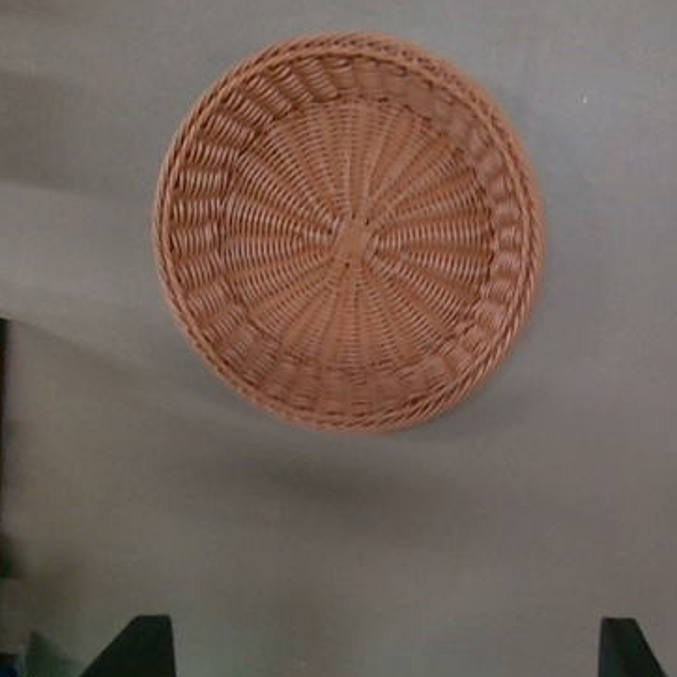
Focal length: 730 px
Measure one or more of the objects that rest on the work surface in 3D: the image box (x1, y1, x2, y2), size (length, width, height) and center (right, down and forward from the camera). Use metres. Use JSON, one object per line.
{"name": "brown wicker basket", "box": [155, 34, 544, 432], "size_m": [0.285, 0.283, 0.053], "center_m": [0.011, -0.076, 0.581]}

